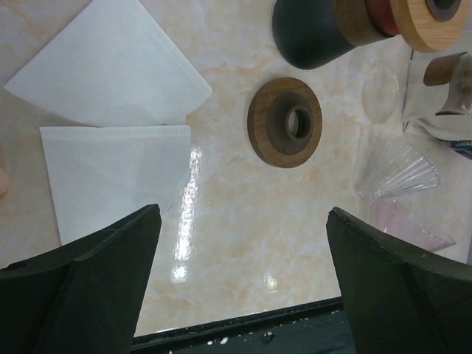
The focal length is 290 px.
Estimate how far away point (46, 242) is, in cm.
22.1
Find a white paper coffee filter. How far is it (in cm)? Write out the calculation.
Position in the image: (107, 172)
Edge pixels: (51, 186), (189, 160)
Size in pixels = √((189 - 51)² + (186 - 160)²) = 140 px
Actual size ≈ 11.2 cm
Depth = focal length × actual size / size in pixels = 290 × 11.2 / 140 = 23.2 cm
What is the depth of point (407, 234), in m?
0.513
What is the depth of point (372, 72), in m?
0.403
